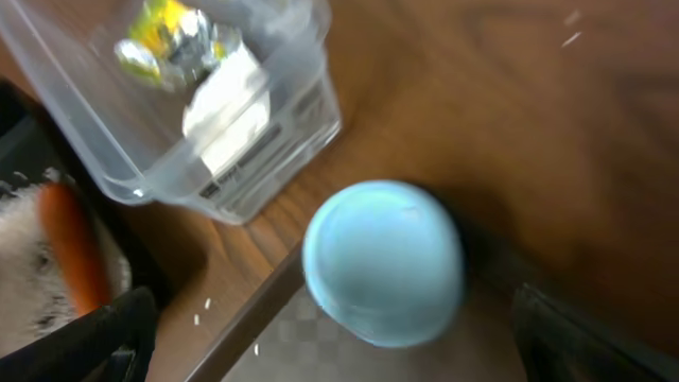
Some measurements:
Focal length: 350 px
How much must you move, and which ways, to put your fingers on the wrapper at [170, 42] in inches?

left by 5.7 inches, up by 2.5 inches and forward by 9.6 inches

